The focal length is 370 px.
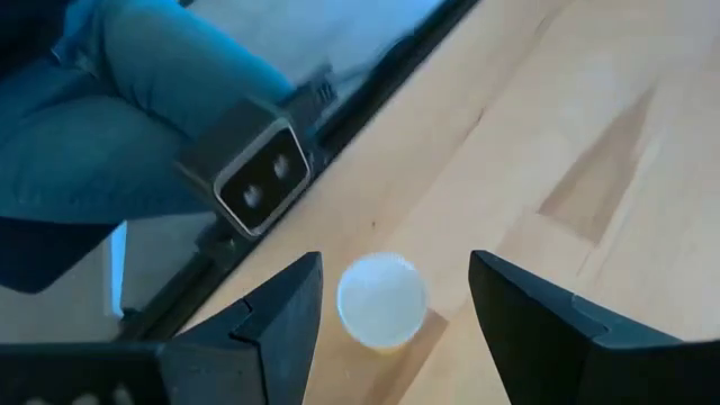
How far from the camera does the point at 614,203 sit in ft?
0.584

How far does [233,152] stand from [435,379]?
121mm

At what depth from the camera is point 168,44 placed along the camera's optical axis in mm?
363

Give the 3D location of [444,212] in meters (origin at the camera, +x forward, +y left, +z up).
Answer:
(0.181, -0.038, -0.005)

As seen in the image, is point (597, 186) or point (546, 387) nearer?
point (546, 387)

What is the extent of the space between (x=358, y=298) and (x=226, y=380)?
59mm

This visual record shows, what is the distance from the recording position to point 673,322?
152mm

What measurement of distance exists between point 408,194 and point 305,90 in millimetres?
71

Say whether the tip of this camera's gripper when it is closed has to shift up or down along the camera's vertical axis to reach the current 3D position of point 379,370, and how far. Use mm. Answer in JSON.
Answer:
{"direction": "down", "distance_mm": 51}

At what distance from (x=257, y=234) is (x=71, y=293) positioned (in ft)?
2.471

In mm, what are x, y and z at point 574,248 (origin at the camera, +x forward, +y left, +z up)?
(169, -97, -21)

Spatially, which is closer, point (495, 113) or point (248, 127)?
point (248, 127)

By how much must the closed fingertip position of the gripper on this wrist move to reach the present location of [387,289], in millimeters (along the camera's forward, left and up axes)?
(-5, 5, -6)

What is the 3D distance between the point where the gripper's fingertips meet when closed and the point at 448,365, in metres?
0.067

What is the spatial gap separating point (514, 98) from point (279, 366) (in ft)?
0.651

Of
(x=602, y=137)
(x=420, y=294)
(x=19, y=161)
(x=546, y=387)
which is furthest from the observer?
(x=19, y=161)

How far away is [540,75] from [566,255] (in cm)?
11.3

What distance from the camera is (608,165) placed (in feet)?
0.615

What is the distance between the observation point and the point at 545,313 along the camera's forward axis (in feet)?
0.227

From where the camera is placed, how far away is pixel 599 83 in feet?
0.697

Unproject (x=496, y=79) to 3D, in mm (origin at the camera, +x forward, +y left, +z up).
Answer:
(218, -78, 74)

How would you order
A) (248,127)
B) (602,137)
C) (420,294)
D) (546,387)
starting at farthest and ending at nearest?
(602,137), (248,127), (420,294), (546,387)

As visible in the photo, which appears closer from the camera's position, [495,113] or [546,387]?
[546,387]

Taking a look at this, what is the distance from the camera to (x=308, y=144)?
18.5 centimetres

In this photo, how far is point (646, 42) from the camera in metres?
0.226

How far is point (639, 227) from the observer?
0.172 m

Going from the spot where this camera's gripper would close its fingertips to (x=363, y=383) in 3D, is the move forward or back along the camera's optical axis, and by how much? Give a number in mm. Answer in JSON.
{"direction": "forward", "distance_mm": 39}
